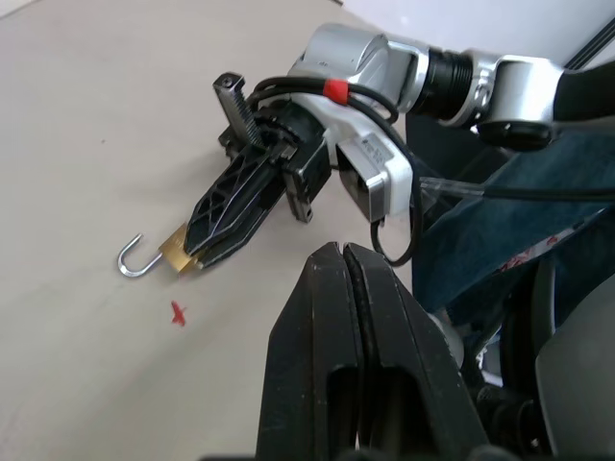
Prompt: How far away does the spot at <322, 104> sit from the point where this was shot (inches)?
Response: 8.9

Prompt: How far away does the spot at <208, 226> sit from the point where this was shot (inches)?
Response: 8.3

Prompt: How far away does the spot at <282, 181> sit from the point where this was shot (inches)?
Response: 9.1

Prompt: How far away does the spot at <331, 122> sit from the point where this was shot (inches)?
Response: 8.7

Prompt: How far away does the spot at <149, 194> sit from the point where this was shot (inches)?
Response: 10.1

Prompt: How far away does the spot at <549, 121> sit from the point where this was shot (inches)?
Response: 11.4

